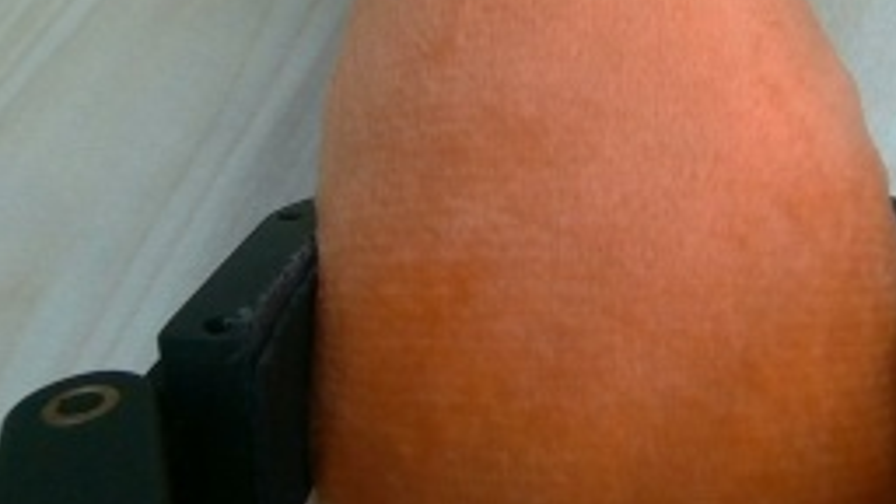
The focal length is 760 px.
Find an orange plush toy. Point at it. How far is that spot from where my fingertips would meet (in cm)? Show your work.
Where the fingertips would meet: pixel (604, 246), depth ~ 11.4 cm
Orange plush toy: pixel (624, 428), depth ~ 6.5 cm
Forward = object depth - fingertip depth = 6.5 - 11.4 = -4.9 cm
Right of the fingertips ~ -0.2 cm
Down from the fingertips ~ 1.3 cm
Straight-line distance = sqrt(forward**2 + right**2 + down**2) = sqrt((-4.9)**2 + (-0.2)**2 + 1.3**2) = 5.1 cm
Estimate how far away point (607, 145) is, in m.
0.071
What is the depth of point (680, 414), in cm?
6.6
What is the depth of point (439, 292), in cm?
6.9
